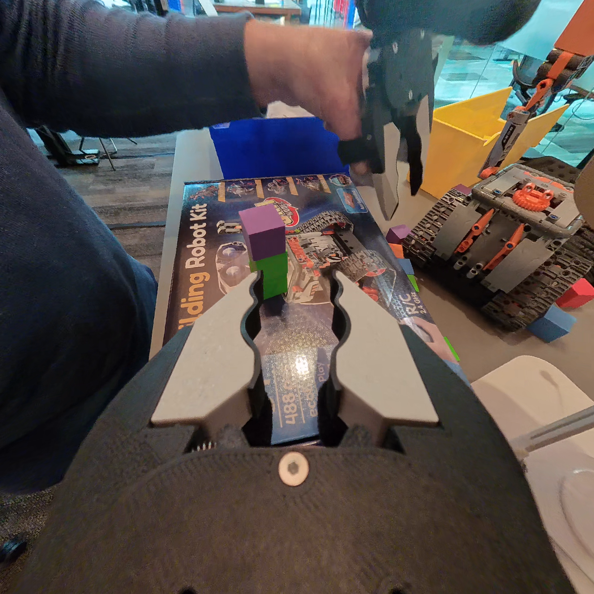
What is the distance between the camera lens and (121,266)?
35.7 cm

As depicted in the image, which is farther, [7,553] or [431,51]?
[7,553]

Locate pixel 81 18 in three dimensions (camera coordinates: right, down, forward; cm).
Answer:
(-19.1, -24.7, 22.1)

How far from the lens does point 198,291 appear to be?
0.22 metres

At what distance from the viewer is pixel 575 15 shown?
0.18 metres

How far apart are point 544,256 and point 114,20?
0.43 meters

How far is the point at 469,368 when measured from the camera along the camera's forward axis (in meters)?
0.25

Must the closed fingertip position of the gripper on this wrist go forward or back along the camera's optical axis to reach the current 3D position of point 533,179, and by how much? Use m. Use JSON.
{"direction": "forward", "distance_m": 0.098}

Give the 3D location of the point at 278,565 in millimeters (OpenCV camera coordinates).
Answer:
(-3, 41, 38)

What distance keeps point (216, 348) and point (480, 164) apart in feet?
1.65

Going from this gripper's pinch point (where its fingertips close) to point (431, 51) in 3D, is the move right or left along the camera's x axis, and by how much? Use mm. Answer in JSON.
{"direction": "right", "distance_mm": 121}

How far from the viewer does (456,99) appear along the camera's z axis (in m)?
3.02

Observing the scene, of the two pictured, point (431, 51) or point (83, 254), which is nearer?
point (431, 51)

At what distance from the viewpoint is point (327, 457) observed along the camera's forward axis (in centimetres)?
5.1

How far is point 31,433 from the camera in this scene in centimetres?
27.5

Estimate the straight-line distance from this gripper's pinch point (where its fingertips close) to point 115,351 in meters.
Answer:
0.31

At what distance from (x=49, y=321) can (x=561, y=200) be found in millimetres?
502

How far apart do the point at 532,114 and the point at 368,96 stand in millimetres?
154

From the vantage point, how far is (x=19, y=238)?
0.709 feet

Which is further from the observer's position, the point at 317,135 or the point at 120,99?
the point at 317,135

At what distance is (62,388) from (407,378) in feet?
1.15

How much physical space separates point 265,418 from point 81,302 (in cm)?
25.2

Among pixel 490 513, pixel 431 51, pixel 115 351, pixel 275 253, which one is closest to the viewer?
pixel 490 513

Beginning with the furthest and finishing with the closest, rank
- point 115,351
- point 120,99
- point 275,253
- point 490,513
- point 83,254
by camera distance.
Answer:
1. point 115,351
2. point 83,254
3. point 120,99
4. point 275,253
5. point 490,513

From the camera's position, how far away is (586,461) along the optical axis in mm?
203

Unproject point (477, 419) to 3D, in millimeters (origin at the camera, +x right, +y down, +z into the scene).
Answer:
(45, 31, 63)

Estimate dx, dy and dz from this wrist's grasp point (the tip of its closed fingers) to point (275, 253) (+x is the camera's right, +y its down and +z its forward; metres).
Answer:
(-0.016, -0.017, 0.027)
